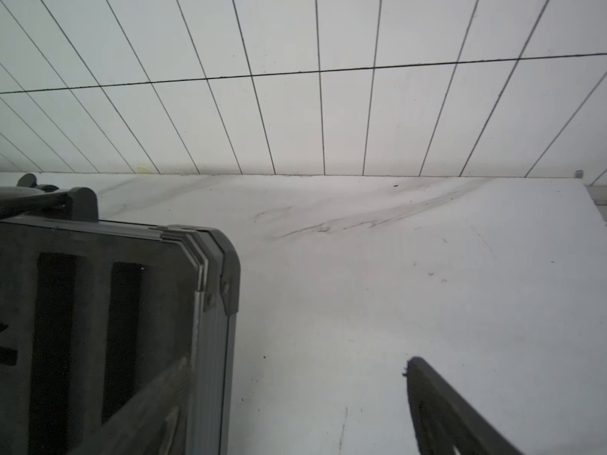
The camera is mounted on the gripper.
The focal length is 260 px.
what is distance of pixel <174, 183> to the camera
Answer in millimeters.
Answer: 430 millimeters
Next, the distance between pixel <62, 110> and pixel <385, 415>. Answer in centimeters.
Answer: 53.9 centimeters
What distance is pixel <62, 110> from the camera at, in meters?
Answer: 0.363 meters
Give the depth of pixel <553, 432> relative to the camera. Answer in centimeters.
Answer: 19.9 centimeters
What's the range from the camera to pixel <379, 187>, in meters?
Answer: 0.370 meters
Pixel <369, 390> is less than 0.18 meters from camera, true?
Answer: nope
